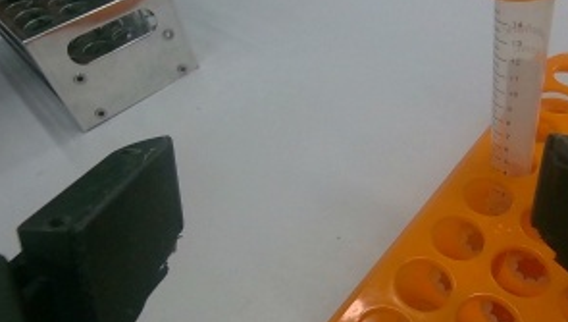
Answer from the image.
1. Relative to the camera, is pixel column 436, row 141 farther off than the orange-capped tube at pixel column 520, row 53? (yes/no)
Yes.
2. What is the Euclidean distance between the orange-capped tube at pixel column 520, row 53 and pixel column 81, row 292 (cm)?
Somewhere around 12.9 cm.
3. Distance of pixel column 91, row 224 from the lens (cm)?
Its depth is about 6.7 cm.
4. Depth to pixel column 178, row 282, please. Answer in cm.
Its depth is about 21.4 cm.
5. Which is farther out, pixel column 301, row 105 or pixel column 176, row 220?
Pixel column 301, row 105 is deeper.
